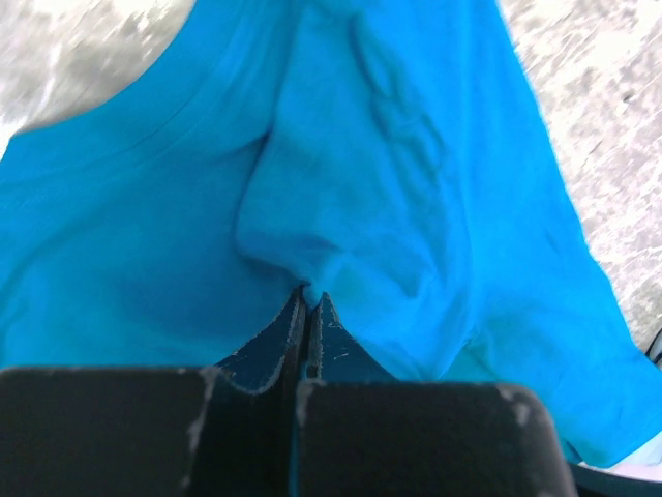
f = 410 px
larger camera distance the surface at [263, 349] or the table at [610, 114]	table at [610, 114]
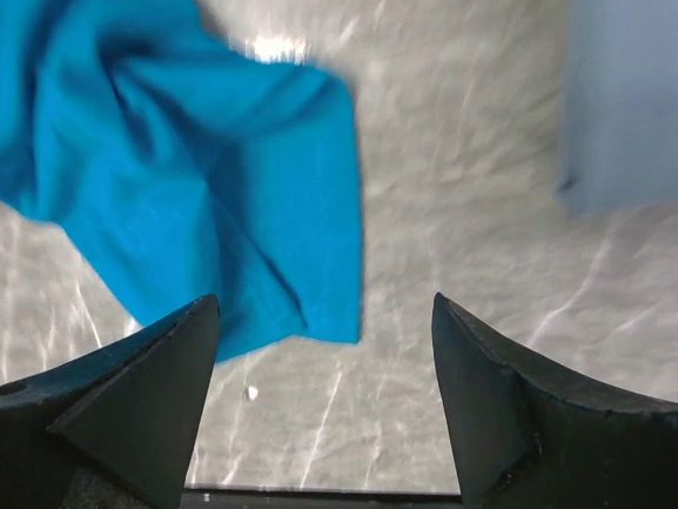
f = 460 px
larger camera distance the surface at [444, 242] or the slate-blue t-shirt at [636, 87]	surface at [444, 242]
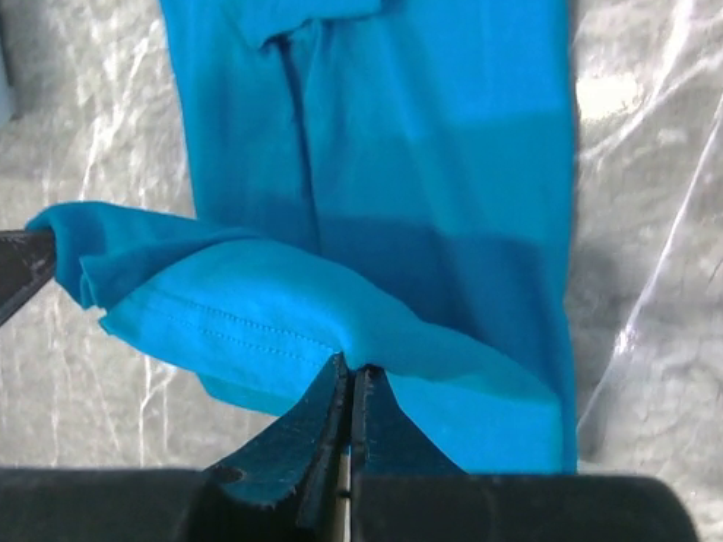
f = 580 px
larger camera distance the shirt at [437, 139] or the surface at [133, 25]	surface at [133, 25]
